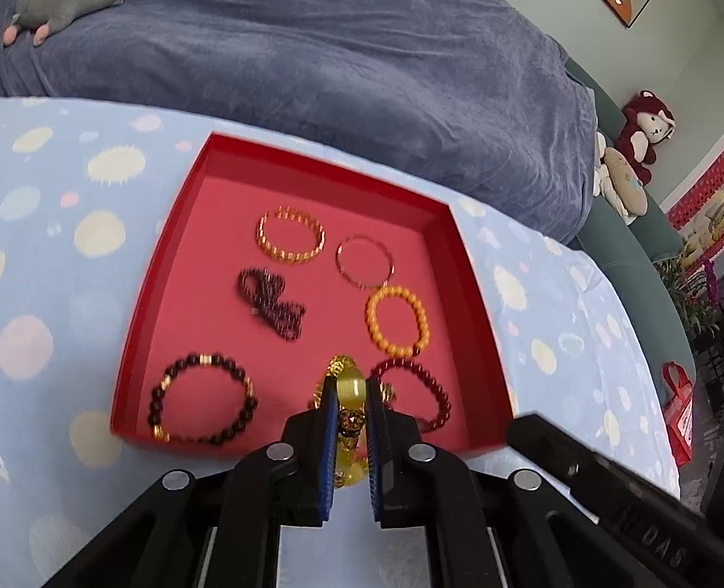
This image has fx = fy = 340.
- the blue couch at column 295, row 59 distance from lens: 66.6 cm
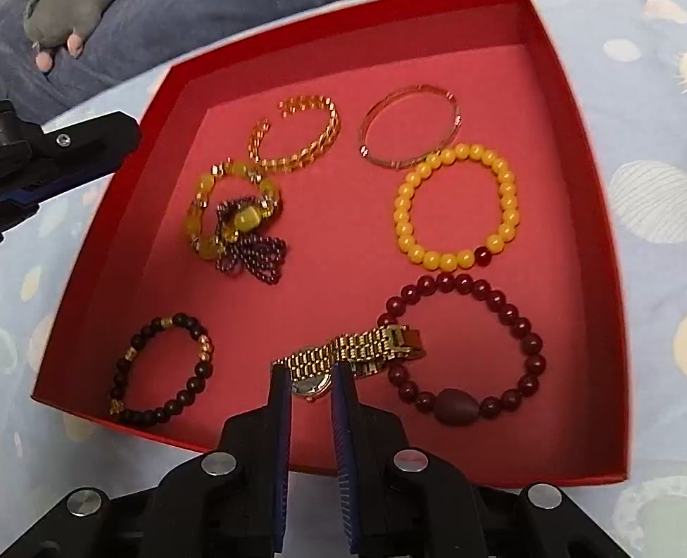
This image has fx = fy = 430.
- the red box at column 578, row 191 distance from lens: 14.8 cm
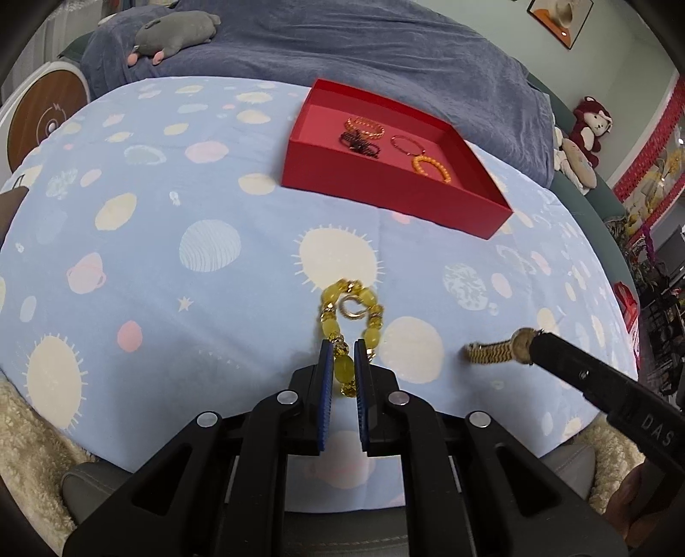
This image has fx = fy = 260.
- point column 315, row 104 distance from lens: 35.2 cm
